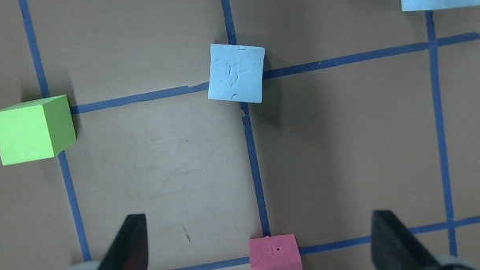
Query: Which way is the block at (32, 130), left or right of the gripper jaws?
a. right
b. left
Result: b.
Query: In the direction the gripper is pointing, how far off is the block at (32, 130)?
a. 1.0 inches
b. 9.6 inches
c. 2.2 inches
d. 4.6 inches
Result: b.
